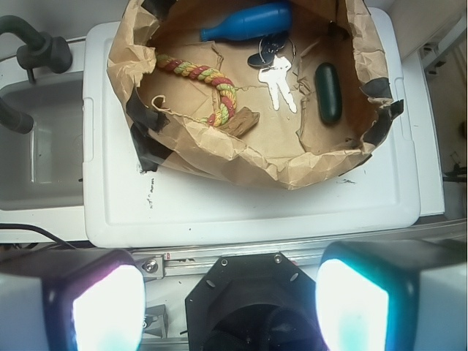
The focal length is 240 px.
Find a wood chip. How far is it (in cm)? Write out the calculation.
Position in the image: (242, 122)
Edges: (234, 115), (247, 131)
Apparent span = sqrt((247 - 234)^2 + (131 - 115)^2) = 21 px
True span: about 2.5 cm
Depth = focal length * true span / apparent span = 240 * 2.5 / 21 = 28.6 cm
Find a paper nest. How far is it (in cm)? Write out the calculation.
Position in the image: (292, 172)
Edges: (116, 95), (392, 95)
Apparent span = 392 - 116 = 276 px
True span: about 22.8 cm
Depth = focal length * true span / apparent span = 240 * 22.8 / 276 = 19.8 cm
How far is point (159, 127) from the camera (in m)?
0.19
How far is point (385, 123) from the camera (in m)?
0.18
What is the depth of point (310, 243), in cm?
28.0
